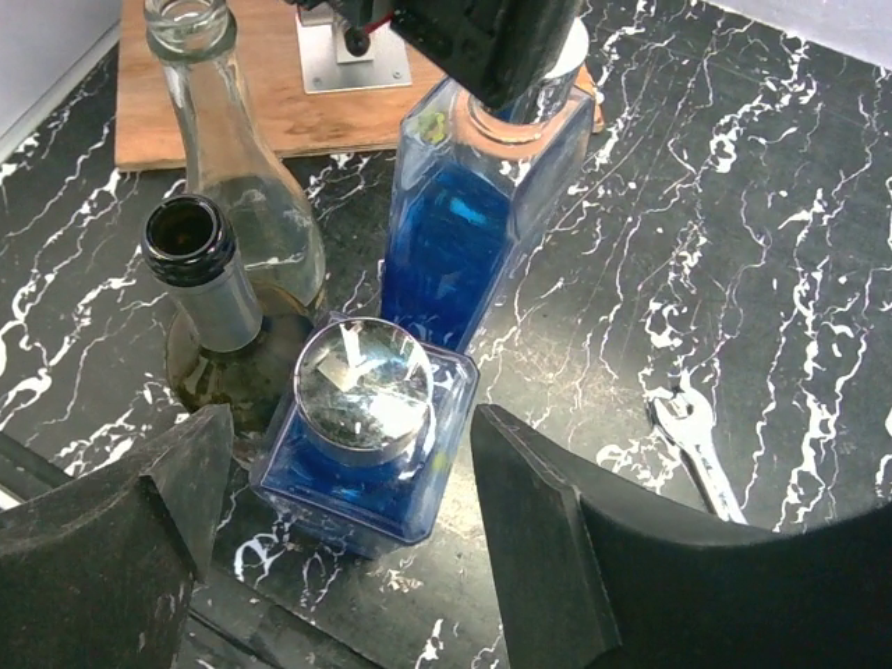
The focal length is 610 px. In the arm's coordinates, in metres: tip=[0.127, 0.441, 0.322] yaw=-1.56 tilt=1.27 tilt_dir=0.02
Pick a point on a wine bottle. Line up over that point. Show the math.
Wine bottle: at (209, 300)
Where the gripper would land: (326, 412)
Error right in the image ≈ -0.041 m
Error up in the image ≈ 0.048 m
Image right, in the arm's axes = (cos(yaw), sin(yaw)) = (cos(-1.56), sin(-1.56)) = (0.011, -1.000)
Image up, in the arm's axes = (-sin(yaw), cos(yaw)) = (1.000, 0.011)
Move = error right × image right + error up × image up = -0.041 × (0.011, -1.000) + 0.048 × (1.000, 0.011) = (0.048, 0.042) m
Goal = tip + move = (0.127, 0.441) + (0.048, 0.042) = (0.175, 0.483) m
Length of the move = √(0.048² + 0.042²) = 0.064 m
Already lined up (within 0.02 m)? 0.064 ≥ 0.02, so no
